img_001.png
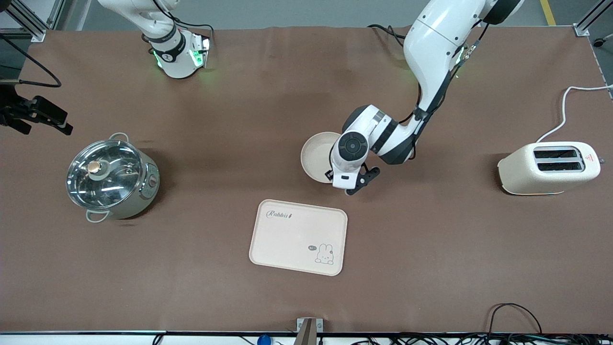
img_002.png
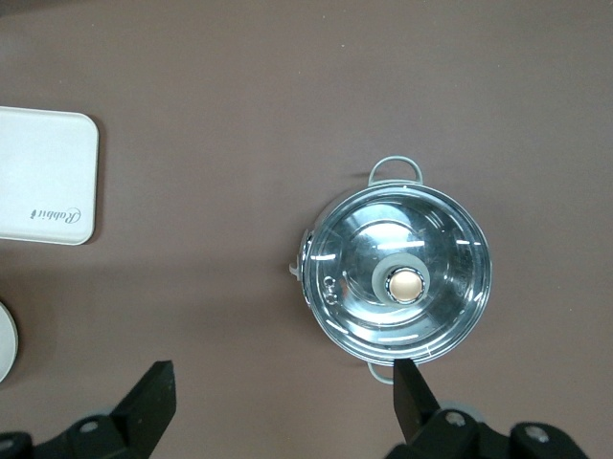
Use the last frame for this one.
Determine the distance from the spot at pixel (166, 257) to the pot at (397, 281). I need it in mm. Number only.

393

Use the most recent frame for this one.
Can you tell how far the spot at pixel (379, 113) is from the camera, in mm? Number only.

591

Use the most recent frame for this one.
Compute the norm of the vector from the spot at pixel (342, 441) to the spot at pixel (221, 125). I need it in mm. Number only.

572

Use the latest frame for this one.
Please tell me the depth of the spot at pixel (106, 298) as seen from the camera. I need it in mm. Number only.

636

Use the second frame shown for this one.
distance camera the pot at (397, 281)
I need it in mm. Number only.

432

